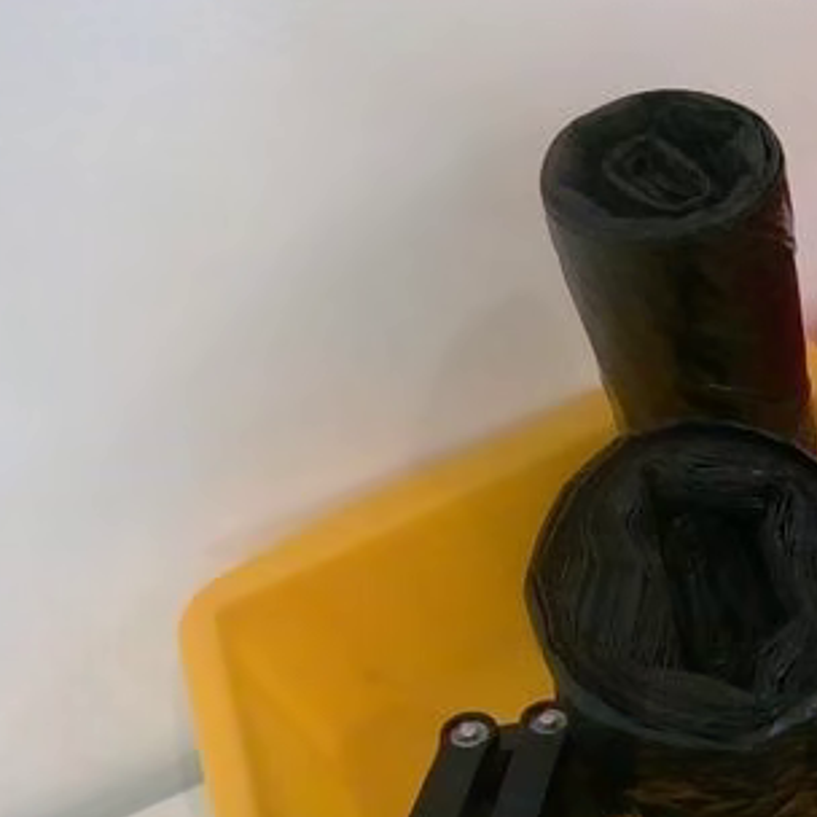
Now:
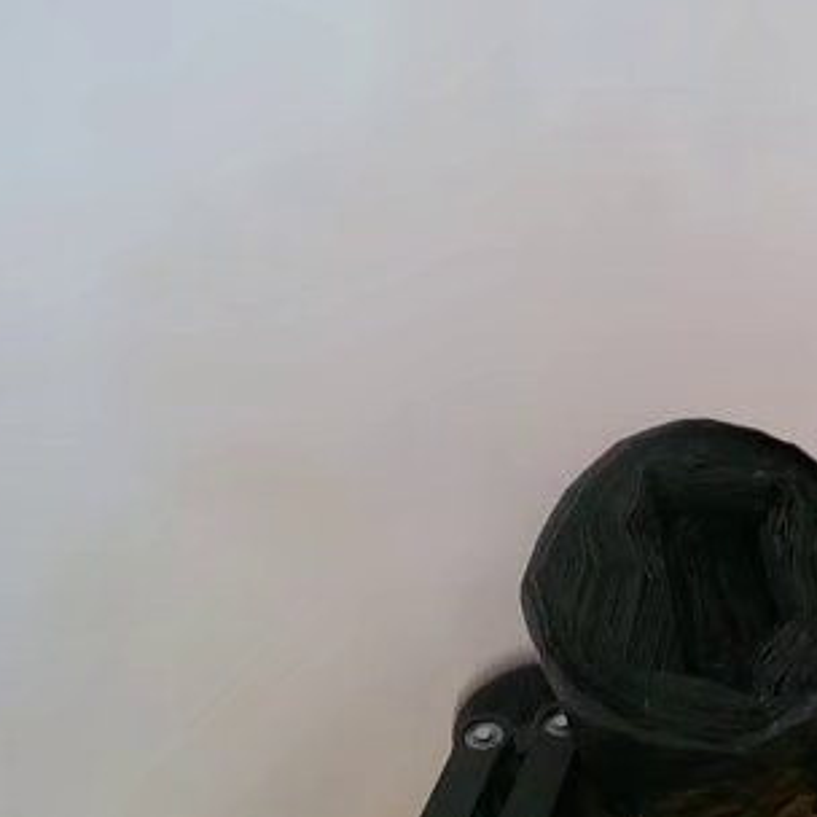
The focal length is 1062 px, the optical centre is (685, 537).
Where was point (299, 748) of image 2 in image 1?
[347, 230]
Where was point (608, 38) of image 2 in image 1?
out of view
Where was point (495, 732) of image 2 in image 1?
on the gripper
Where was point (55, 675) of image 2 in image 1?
[18, 35]
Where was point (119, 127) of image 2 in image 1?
out of view
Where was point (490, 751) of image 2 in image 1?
on the gripper
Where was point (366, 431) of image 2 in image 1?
out of view
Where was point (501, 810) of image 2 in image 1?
on the gripper
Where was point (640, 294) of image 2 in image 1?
out of view
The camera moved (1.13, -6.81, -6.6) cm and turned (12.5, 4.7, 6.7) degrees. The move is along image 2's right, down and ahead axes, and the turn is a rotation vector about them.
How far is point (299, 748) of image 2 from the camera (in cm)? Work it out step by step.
In image 1: (347, 230)
Lens distortion: small
With the camera's turn undone = (347, 230) rotated by (-12.5, -4.7, -6.7) degrees = (241, 510)
Disparity in y = 510 - 748 = -238 px
Pixels from centre = 510 - 537 = -27 px
Depth = (focal length * move down - pixels from centre * move ahead) / disparity = (1062 * (-6.81) - (-27) * (-6.6)) / (-238) = (-7232.22 - 178.2) / (-238) = -7410.42 / (-238) = 31.1 cm
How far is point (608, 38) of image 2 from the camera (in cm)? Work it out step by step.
In image 1: out of view, so can't triangulate
Depth ≈ 25.6 cm
